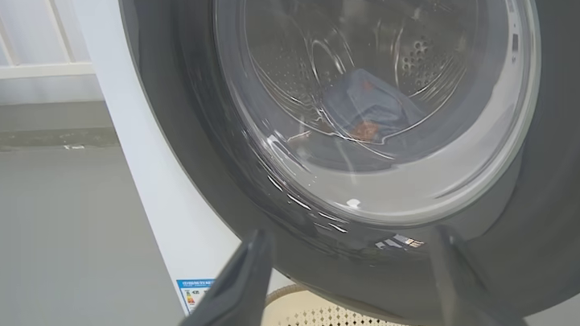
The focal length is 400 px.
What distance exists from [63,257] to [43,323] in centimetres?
16.5

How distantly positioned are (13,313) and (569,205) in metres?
0.87

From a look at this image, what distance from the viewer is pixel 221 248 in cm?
56.6

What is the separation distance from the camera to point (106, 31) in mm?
434

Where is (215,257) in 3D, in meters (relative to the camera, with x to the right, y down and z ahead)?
(-0.101, 0.133, 0.575)

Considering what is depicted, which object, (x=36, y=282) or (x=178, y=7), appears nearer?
(x=178, y=7)

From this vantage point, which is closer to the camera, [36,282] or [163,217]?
[163,217]

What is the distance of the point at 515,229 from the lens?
0.907ft

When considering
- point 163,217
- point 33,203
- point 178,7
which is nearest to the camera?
point 178,7

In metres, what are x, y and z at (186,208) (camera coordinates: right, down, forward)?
(-0.131, 0.060, 0.539)

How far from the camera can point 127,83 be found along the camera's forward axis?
463mm

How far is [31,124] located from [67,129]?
12.6cm

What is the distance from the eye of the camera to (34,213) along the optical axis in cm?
100.4

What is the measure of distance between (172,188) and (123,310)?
334mm

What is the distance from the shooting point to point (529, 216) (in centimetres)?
26.3

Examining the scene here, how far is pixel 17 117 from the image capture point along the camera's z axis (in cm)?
132.1

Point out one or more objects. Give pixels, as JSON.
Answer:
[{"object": "glass", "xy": [372, 48]}]

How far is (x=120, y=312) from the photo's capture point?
73.1 centimetres
